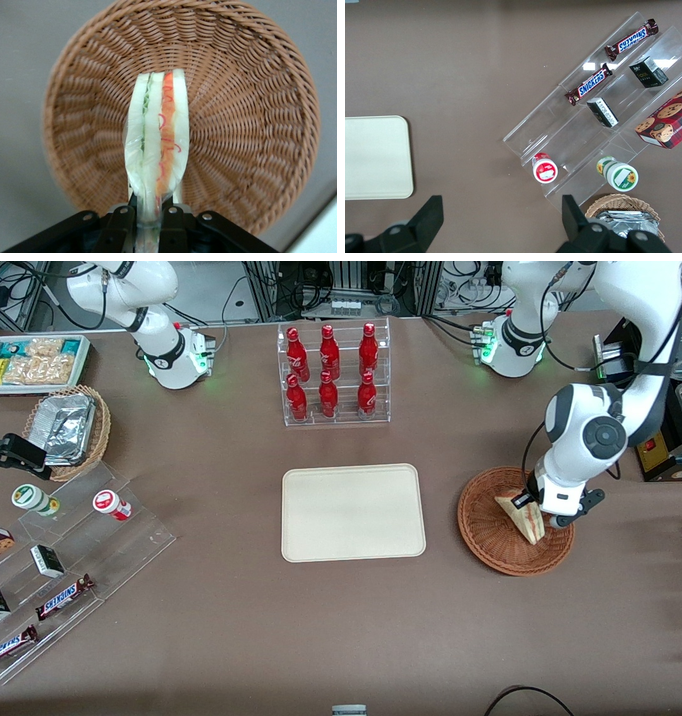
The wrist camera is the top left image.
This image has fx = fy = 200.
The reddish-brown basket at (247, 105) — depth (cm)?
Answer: 24
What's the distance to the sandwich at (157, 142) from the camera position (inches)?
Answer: 6
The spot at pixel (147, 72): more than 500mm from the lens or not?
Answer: no
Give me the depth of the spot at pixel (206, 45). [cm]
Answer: 23
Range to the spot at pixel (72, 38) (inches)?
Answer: 8
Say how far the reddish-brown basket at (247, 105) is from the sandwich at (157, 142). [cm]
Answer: 14
